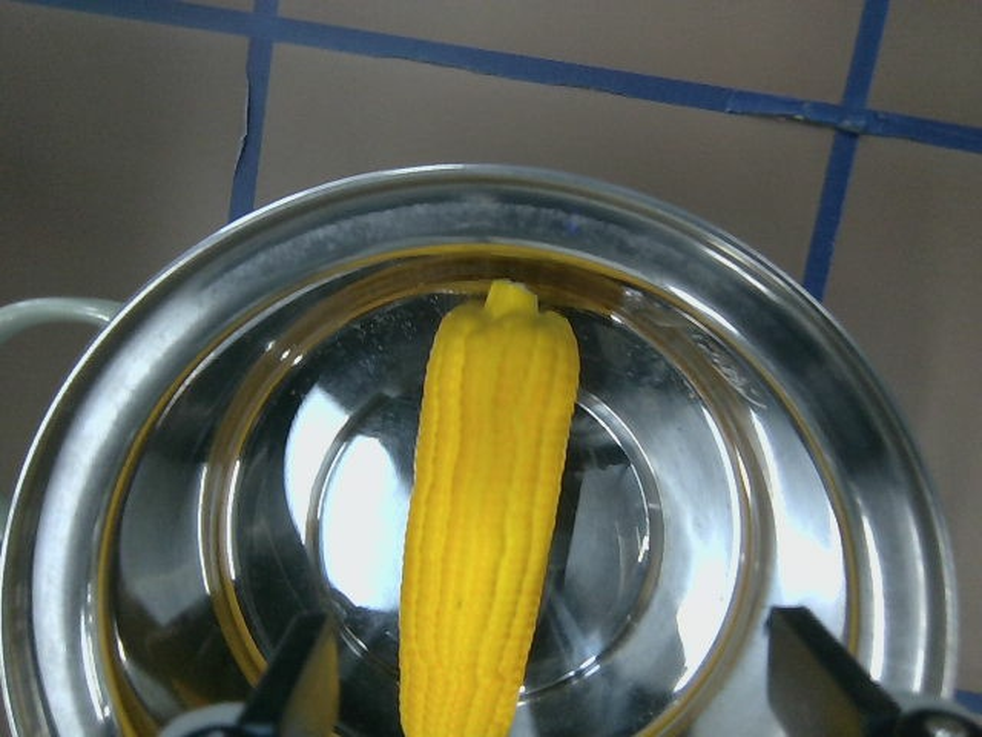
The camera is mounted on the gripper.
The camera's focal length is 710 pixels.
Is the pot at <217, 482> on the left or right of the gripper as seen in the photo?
Left.
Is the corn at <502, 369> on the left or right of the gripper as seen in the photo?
Left.
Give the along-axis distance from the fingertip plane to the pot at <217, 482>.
~81 mm.
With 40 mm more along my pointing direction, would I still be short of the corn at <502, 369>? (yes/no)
Yes.
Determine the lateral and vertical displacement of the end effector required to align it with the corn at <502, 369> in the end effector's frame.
Left 10 mm, then up 53 mm.
